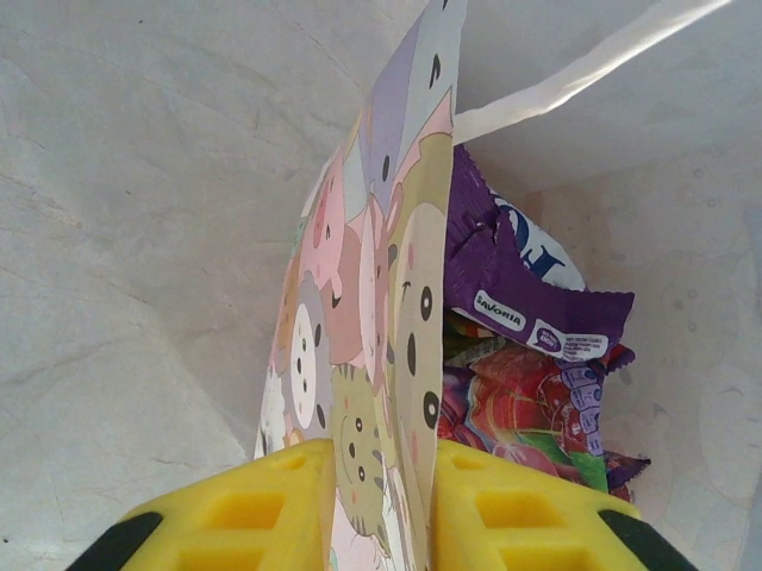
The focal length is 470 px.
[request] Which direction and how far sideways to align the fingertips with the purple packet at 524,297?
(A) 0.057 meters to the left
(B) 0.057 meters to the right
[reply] B
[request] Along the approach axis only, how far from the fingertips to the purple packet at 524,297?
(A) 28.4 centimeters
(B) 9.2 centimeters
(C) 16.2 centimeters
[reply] B
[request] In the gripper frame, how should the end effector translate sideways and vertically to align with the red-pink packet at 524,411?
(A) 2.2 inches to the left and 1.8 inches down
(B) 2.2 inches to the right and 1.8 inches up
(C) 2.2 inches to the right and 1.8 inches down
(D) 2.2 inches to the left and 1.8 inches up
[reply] C
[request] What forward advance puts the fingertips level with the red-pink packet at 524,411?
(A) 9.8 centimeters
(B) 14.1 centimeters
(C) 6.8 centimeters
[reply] C
